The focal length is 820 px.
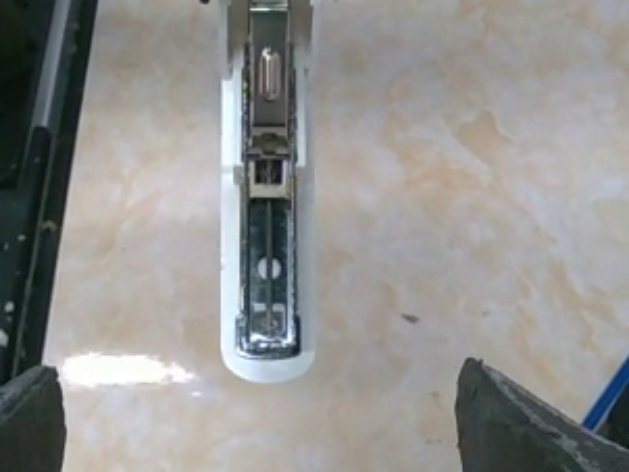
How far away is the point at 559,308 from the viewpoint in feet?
1.388

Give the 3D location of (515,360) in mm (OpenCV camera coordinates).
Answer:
(100, 62, 407)

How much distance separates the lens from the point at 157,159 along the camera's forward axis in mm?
484

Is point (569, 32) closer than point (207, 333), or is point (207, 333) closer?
point (207, 333)

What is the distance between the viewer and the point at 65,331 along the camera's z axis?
1.376 feet

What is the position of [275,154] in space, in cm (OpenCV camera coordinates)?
(-1.1, -2.4, 24.1)

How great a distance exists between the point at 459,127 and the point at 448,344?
0.145 meters

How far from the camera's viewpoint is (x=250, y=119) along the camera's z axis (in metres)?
0.239

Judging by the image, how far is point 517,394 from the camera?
12.7 cm

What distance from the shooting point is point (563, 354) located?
408 mm

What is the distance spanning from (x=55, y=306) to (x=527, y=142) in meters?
0.285

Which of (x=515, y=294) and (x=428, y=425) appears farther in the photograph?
(x=515, y=294)

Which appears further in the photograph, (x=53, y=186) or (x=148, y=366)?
(x=53, y=186)

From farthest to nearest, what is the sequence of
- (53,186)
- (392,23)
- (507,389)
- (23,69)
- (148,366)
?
(392,23), (23,69), (53,186), (148,366), (507,389)

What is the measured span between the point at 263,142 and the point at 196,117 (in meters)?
0.272

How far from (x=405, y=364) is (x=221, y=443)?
9.8 cm

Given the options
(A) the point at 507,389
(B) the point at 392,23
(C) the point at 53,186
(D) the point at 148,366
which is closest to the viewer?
(A) the point at 507,389

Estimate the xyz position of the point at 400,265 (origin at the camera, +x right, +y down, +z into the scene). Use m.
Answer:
(0.046, 0.016, 0.440)

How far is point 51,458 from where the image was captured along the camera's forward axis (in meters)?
0.134

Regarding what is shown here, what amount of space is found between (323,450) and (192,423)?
0.065m

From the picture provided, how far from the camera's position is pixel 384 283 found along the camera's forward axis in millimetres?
433

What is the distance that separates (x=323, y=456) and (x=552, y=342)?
0.427 ft

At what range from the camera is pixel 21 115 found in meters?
0.493
